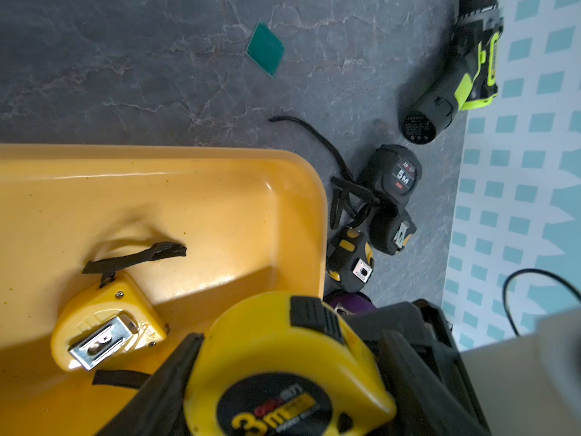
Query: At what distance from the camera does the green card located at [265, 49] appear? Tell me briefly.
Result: Estimated at 8 in.
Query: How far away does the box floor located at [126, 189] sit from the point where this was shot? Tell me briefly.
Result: About 7 in.
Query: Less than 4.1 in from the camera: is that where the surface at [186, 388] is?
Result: yes
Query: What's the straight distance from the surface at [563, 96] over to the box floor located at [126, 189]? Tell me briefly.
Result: Roughly 26 in.
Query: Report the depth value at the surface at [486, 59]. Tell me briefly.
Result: About 14 in.
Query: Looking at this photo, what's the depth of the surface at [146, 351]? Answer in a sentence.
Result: Its depth is about 8 in.
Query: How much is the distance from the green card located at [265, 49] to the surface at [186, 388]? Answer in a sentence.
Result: That's roughly 9 in.
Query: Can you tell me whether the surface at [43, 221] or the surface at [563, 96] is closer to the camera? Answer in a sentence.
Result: That would be the surface at [43, 221].
